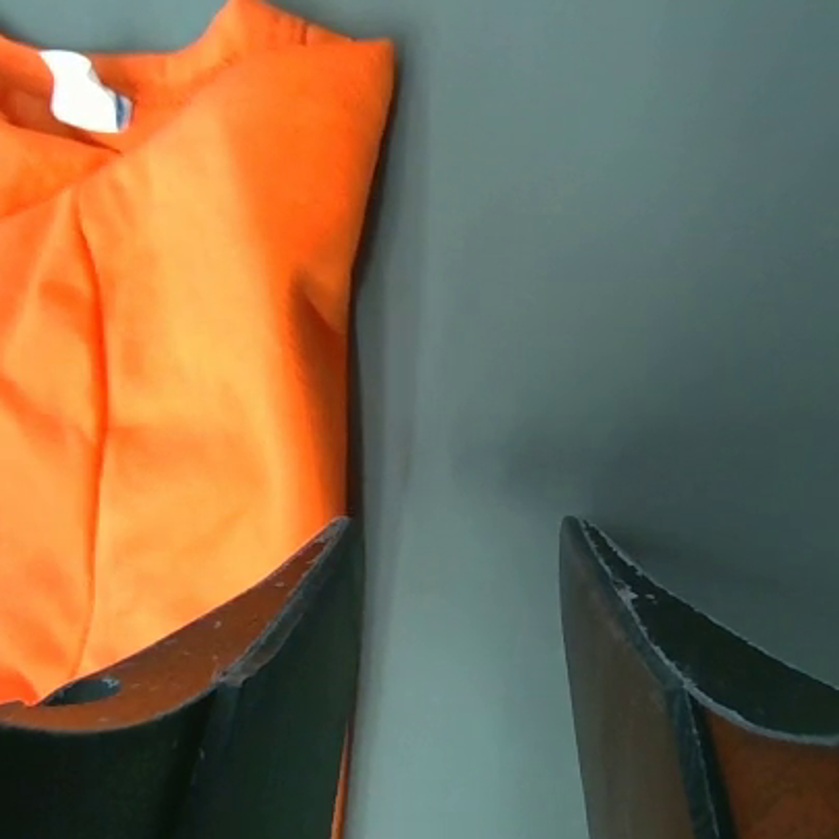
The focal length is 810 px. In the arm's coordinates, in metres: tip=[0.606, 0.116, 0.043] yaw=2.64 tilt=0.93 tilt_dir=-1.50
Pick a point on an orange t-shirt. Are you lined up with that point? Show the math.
Orange t-shirt: at (129, 330)
Going straight down, the gripper lands at: (505, 515)
Error right in the image ≈ -0.098 m
Error up in the image ≈ 0.034 m
Image right, in the arm's axes = (cos(yaw), sin(yaw)) = (cos(2.64), sin(2.64)) = (-0.877, 0.481)
Image up, in the arm's axes = (-sin(yaw), cos(yaw)) = (-0.481, -0.877)
Move = error right × image right + error up × image up = -0.098 × (-0.877, 0.481) + 0.034 × (-0.481, -0.877) = (0.070, -0.077) m
New position = tip + move = (0.606, 0.116) + (0.070, -0.077) = (0.676, 0.039) m
Distance to move = √(0.070² + (-0.077)²) = 0.104 m
Lined up (within 0.02 m)? 0.104 ≥ 0.02, so no
